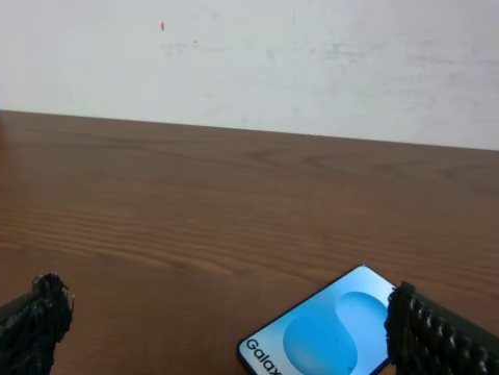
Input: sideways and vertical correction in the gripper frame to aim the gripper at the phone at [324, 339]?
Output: Shift 7.7 centimetres to the right and 15.1 centimetres down.
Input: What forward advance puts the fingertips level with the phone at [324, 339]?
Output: 11.5 centimetres ahead.
